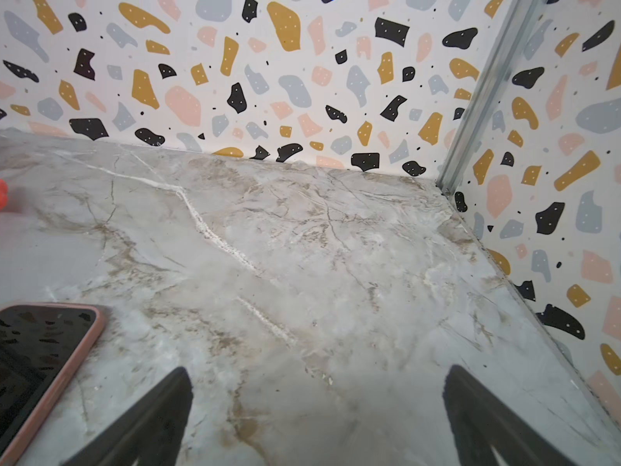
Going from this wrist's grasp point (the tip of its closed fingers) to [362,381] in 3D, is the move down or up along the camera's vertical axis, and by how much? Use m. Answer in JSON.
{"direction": "down", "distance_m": 0.057}

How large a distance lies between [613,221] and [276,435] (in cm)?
36.4

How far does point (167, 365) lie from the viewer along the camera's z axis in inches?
7.67

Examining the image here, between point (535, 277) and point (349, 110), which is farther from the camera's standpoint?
point (349, 110)

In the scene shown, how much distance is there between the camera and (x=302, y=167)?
0.458 metres

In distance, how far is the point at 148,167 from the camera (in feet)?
1.296

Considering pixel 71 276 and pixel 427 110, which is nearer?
pixel 71 276

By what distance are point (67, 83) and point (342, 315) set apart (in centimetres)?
54.4

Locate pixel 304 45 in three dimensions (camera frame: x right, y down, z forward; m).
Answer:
(-0.008, -0.270, 0.400)

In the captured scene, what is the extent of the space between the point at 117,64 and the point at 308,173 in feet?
1.093

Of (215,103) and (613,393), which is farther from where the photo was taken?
(215,103)

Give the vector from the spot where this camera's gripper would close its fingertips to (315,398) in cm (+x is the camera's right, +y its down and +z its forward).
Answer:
(0.2, 6.1, 9.3)

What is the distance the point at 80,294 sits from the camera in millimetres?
230

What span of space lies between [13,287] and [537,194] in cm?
57.0

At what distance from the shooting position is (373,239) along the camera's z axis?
33.0 cm

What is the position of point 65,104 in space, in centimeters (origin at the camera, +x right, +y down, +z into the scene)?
(-40.5, -20.0, 44.6)

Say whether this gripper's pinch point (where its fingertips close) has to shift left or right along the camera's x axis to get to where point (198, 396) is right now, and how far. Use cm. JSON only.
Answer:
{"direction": "left", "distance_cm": 7.9}

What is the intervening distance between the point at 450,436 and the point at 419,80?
0.451 m

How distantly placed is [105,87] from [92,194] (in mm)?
211

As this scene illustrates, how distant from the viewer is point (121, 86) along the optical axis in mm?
430

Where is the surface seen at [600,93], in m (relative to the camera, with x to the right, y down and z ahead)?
(0.314, -0.141, 0.270)

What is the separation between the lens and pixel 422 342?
0.230 meters

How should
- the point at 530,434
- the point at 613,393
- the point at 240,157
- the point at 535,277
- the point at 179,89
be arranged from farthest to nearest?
the point at 240,157 → the point at 179,89 → the point at 535,277 → the point at 613,393 → the point at 530,434

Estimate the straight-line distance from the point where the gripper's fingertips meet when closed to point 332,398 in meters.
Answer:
0.113

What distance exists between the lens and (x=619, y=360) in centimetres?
23.9

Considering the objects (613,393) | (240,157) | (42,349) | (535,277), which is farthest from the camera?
(240,157)

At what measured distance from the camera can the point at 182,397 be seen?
0.090 metres
